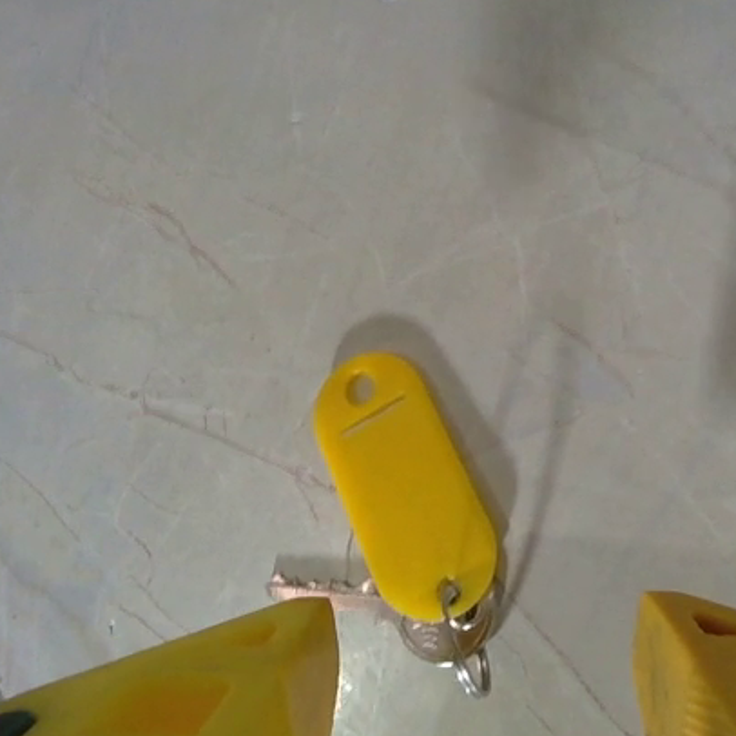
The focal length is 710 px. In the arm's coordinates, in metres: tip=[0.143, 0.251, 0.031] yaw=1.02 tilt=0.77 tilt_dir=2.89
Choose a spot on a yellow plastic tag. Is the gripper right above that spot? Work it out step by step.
Yellow plastic tag: pixel (405, 493)
Where the gripper would land: (522, 622)
Offset right in the image: about -0.018 m
Offset up in the image: about 0.020 m
Image right, in the arm's axes = (cos(yaw), sin(yaw)) = (cos(1.02), sin(1.02)) = (0.523, 0.852)
Image up, in the arm's axes = (-sin(yaw), cos(yaw)) = (-0.852, 0.523)
Move = offset right * image right + offset up * image up = -0.018 * (0.523, 0.852) + 0.020 * (-0.852, 0.523) = (-0.026, -0.005) m
Goal = tip + move = (0.143, 0.251) + (-0.026, -0.005) = (0.117, 0.246) m
Length of the move = sqrt((-0.026)^2 + (-0.005)^2) = 0.026 m
Lined up (within 0.02 m)? 0.026 >= 0.02, so no
